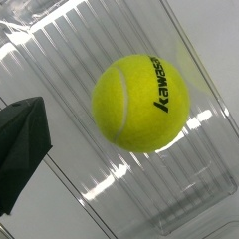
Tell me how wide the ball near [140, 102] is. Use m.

0.061 m

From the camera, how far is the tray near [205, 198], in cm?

21.2 cm

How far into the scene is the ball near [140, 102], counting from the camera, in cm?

11.9 cm

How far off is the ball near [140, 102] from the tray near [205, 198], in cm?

14.3 cm

